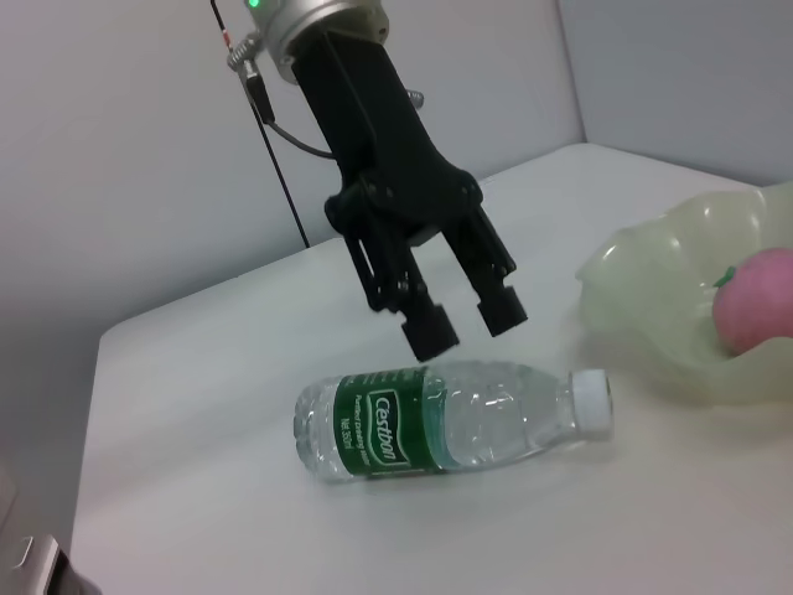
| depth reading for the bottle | 41 centimetres |
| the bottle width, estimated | 6 centimetres |
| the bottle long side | 18 centimetres |
